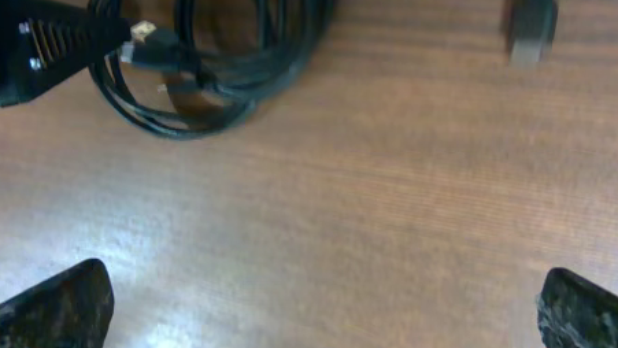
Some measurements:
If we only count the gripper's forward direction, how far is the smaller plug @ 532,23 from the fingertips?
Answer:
6.1 inches
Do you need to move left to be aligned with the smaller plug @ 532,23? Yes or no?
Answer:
No
